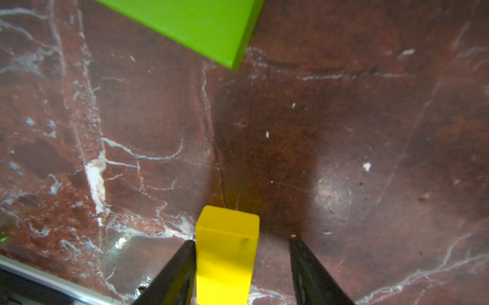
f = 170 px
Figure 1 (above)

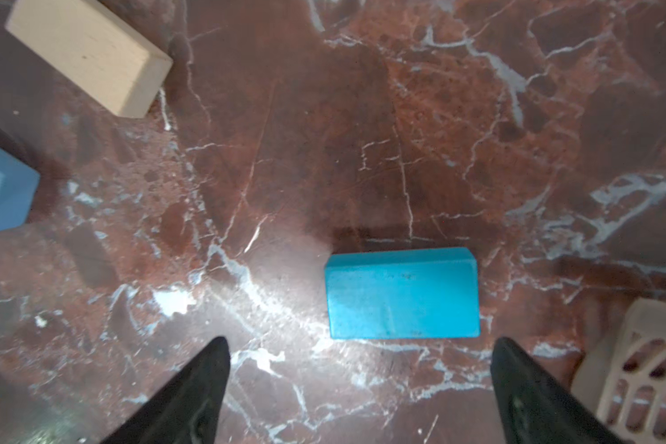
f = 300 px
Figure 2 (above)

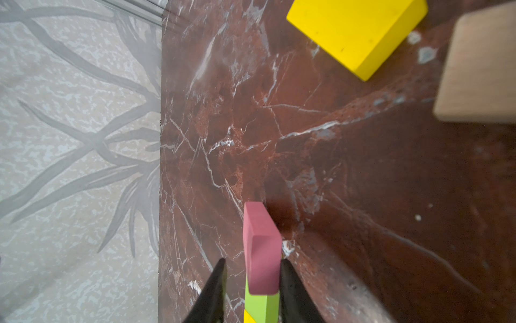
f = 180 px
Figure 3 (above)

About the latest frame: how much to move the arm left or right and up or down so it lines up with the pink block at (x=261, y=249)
Right: 0.4 centimetres; up: 1.4 centimetres

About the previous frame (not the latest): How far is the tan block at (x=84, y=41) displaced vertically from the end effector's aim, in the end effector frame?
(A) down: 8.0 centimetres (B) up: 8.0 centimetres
B

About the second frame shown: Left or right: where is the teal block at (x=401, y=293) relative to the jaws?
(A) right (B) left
A

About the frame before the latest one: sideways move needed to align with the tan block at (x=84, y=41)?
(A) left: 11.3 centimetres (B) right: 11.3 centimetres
A

